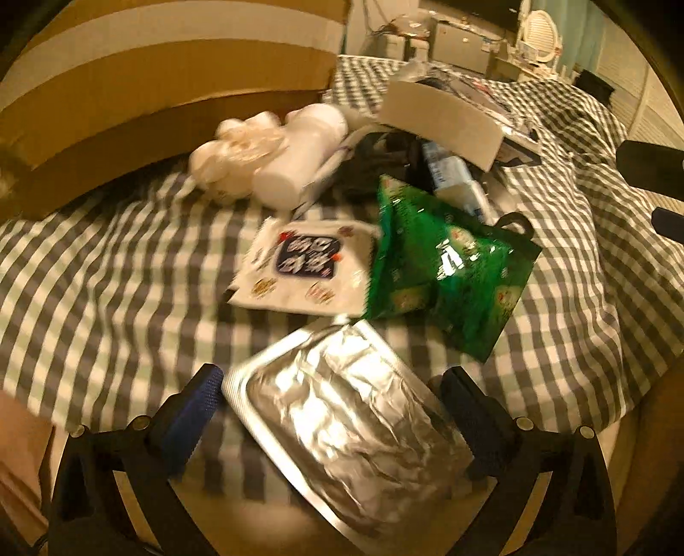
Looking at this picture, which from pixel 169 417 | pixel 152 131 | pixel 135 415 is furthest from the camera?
pixel 152 131

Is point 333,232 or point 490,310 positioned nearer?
point 490,310

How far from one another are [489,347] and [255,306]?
0.105 m

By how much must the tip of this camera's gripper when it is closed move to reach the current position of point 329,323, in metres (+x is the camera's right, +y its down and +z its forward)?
(-0.001, -0.021, -0.017)

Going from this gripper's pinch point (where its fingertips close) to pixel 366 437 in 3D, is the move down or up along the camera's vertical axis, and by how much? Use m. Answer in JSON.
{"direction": "down", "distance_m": 0.021}

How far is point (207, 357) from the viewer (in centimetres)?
10.3

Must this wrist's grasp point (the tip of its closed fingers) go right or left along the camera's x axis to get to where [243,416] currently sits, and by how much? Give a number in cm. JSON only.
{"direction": "left", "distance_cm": 3.4}

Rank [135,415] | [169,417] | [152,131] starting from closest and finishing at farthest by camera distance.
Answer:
[169,417]
[135,415]
[152,131]

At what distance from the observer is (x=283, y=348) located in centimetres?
10.7

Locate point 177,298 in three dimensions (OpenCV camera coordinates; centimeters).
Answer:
(-7.9, 0.4, 11.8)

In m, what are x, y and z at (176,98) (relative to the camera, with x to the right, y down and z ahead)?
(-0.096, -0.118, 0.106)

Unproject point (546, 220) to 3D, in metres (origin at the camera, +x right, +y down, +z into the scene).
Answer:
(0.171, -0.057, 0.152)

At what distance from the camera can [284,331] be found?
0.113 m

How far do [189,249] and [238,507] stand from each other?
0.429 ft

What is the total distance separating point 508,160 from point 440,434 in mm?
199

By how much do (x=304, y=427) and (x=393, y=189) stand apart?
4.11 inches

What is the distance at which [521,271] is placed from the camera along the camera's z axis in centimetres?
9.2

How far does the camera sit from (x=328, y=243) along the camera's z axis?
0.124 metres

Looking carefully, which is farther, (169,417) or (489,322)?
(489,322)

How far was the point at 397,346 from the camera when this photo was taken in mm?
111

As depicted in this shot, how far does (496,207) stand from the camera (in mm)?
161

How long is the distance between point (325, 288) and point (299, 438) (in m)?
0.061

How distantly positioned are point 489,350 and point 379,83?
0.357 metres

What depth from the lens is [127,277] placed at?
0.402ft

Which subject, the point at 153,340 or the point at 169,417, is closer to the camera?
the point at 169,417

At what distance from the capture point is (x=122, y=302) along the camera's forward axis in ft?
0.374

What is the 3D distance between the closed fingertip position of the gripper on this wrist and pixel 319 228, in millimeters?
68
